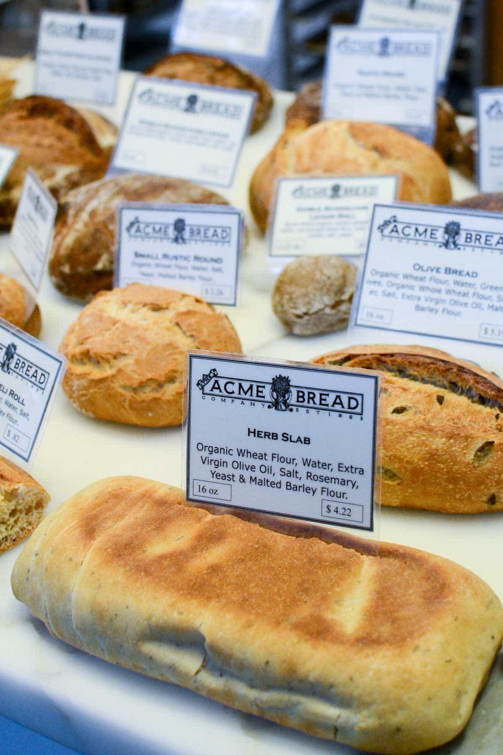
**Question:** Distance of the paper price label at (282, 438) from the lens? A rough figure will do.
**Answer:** about 0.64 m

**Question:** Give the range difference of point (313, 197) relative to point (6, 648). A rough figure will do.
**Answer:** about 0.33 m

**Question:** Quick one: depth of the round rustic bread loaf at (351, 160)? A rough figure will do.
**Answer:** about 1.01 m

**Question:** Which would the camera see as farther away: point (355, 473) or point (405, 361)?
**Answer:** point (405, 361)

